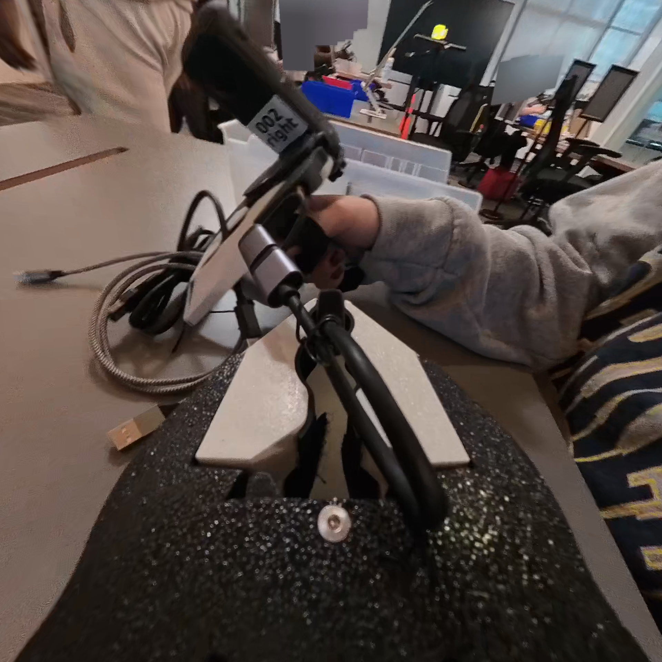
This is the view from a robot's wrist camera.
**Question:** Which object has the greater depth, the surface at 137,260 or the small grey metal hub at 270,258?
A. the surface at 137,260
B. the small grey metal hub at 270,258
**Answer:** A. the surface at 137,260

